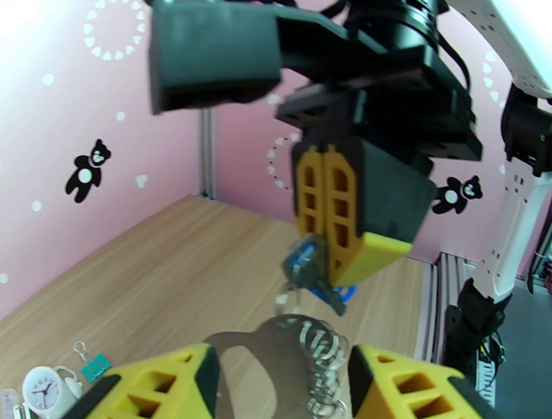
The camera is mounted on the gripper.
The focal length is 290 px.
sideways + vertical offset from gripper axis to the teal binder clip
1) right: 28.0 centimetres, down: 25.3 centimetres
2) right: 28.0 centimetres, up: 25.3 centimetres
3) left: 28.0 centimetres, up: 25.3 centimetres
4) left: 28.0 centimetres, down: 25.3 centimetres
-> 4
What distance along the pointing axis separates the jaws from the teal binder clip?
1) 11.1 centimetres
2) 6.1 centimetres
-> 1
